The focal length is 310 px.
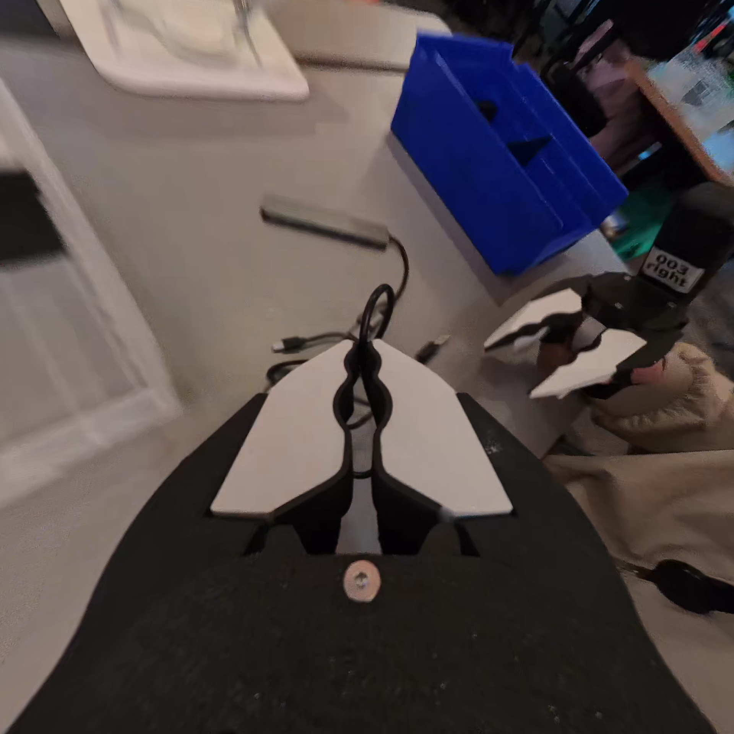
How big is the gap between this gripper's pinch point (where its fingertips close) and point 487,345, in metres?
0.155

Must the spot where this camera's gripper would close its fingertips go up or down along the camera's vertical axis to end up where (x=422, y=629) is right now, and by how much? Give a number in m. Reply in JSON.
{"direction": "down", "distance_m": 0.047}

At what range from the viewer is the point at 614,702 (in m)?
0.038

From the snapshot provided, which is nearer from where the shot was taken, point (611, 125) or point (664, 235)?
point (664, 235)

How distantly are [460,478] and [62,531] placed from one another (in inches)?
9.13

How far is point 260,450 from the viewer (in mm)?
76

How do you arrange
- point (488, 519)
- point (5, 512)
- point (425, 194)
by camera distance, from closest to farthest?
point (488, 519) < point (5, 512) < point (425, 194)

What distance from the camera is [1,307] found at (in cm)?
20.0

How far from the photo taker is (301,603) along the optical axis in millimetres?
47

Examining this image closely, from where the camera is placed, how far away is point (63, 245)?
221 millimetres

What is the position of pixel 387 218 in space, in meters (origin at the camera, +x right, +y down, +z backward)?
(0.025, -0.180, -0.373)

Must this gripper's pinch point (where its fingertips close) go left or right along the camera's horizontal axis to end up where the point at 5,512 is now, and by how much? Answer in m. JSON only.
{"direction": "left", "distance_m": 0.197}

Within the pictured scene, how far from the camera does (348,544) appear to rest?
232mm

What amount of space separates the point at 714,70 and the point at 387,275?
5.820ft

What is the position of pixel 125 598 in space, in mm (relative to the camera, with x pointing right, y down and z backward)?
(-39, 38, -50)

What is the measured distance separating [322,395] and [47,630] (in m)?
0.210

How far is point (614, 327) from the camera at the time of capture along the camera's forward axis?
0.857 feet

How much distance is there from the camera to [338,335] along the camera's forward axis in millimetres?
292

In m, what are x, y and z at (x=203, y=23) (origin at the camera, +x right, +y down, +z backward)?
(-0.187, -0.394, -0.353)

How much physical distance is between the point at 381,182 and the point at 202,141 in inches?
7.90

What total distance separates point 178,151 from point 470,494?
38.3cm

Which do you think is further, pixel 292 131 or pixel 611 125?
pixel 611 125

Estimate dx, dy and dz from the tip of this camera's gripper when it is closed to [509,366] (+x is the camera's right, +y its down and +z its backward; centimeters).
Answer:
(17.1, 0.9, -22.4)

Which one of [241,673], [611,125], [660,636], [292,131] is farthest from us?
[611,125]

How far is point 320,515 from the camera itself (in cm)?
6.9

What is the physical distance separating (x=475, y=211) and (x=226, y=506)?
1.428ft
